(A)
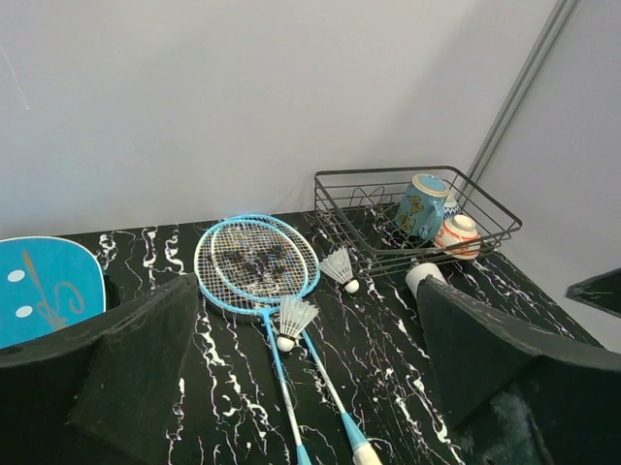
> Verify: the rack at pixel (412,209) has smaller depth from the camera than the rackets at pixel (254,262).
No
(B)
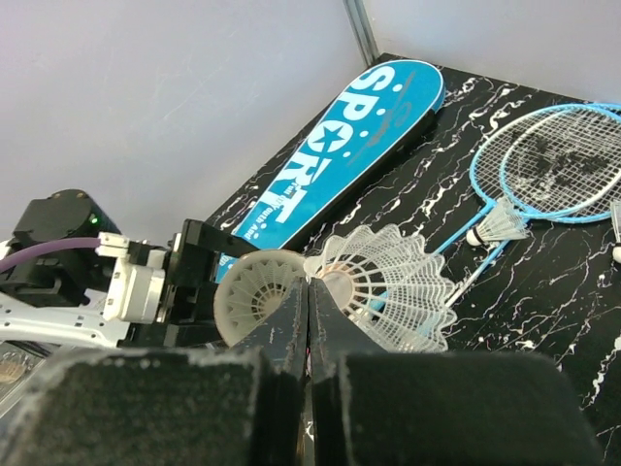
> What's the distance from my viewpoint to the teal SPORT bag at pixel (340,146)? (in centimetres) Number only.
79.6
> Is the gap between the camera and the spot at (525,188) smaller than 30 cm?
No
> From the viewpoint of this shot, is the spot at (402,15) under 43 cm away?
No
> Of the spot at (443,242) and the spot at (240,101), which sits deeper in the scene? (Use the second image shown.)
spot at (240,101)
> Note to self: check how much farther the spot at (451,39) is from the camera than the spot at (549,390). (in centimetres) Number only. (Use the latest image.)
72.5
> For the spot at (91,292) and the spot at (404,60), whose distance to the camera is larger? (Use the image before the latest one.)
spot at (404,60)
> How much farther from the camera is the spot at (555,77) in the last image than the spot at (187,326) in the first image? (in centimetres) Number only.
52.1
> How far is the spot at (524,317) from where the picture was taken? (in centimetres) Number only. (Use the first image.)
74.6
